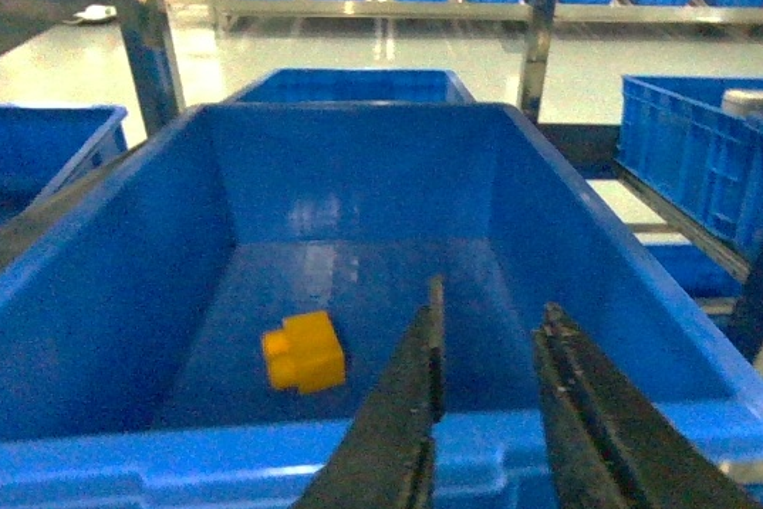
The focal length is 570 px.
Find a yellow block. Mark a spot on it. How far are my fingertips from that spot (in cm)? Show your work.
Where the fingertips would meet: pixel (486, 329), depth ≈ 10.0 cm
Yellow block: pixel (304, 353), depth ≈ 45.9 cm
Forward = object depth − fingertip depth = 45.9 − 10.0 = 35.9 cm
Right of the fingertips ≈ -11.4 cm
Down from the fingertips ≈ 10.1 cm
Total distance = √(forward² + right² + down²) = √(35.9² + (-11.4)² + 10.1²) = 39.0 cm
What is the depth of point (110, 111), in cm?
111.9
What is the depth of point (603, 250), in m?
0.36
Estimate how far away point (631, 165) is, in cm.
103.6
